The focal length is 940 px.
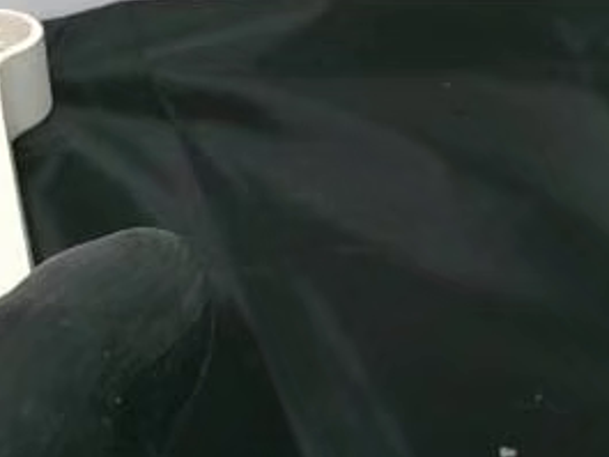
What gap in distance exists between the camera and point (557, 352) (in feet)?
0.842

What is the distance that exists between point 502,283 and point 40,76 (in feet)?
0.729

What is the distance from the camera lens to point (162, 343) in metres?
0.085

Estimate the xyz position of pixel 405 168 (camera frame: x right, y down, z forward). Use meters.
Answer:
(0.039, -0.023, 0.353)

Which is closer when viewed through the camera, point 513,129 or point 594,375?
point 594,375

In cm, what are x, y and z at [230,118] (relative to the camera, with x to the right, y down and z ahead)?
(-2.9, -4.6, 39.2)

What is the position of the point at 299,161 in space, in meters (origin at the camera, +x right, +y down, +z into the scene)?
(-0.001, -0.025, 0.359)

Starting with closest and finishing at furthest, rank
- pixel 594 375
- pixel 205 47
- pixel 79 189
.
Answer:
pixel 594 375 < pixel 79 189 < pixel 205 47

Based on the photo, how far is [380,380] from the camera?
9.90 inches

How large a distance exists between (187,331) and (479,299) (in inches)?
7.89

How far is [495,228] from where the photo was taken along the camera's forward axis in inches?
12.42

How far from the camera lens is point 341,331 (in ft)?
0.886

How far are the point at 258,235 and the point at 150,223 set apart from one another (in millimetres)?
38

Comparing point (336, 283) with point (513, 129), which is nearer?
point (336, 283)

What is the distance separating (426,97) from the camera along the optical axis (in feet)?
1.339

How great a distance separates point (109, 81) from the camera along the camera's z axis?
429 mm

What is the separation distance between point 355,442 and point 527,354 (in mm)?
58

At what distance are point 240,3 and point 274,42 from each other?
3.7 cm

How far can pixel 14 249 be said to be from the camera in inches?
12.10

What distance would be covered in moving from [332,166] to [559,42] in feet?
0.583

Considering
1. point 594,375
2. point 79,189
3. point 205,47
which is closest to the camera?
point 594,375

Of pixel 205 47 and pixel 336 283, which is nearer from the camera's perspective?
pixel 336 283

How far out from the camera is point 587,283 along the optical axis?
28.5 cm
